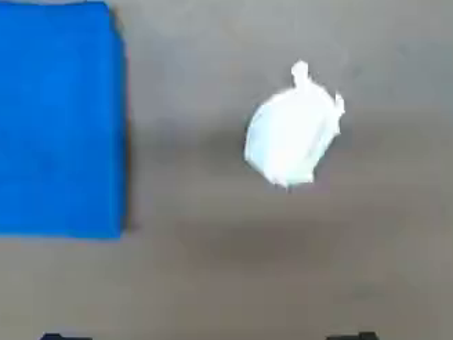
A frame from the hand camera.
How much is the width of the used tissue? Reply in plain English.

Roughly 8.0 centimetres.

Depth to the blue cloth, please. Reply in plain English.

About 39.9 centimetres.

